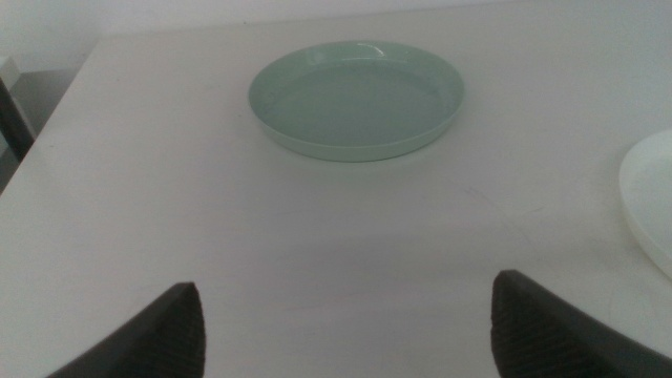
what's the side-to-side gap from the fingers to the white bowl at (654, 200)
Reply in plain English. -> 20.1 cm right.
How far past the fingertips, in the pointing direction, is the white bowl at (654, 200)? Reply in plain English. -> 18.0 cm from the fingertips.
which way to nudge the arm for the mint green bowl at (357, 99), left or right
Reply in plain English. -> My answer: right.
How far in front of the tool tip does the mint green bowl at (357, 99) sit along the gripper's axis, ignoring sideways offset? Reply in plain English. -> I'd say 33.2 cm.
